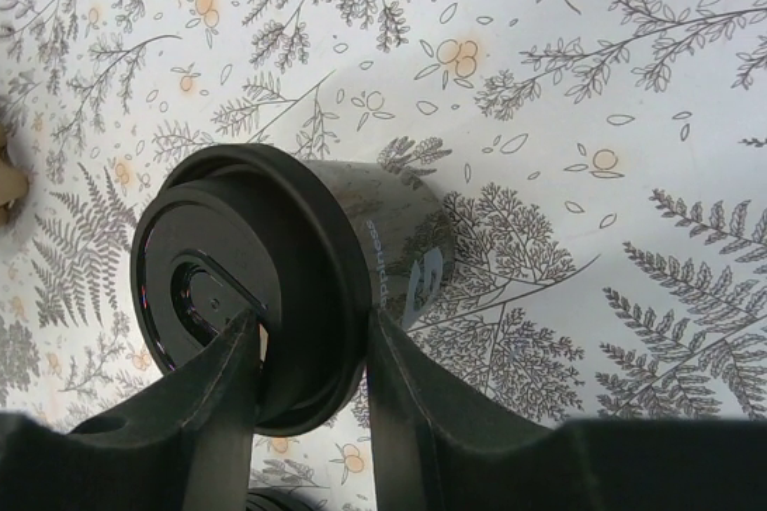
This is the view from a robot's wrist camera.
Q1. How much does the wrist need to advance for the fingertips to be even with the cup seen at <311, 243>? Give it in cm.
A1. 1.1 cm.

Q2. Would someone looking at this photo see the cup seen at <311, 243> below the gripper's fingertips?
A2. Nope.

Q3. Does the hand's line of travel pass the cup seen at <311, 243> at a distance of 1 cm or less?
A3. Nope.

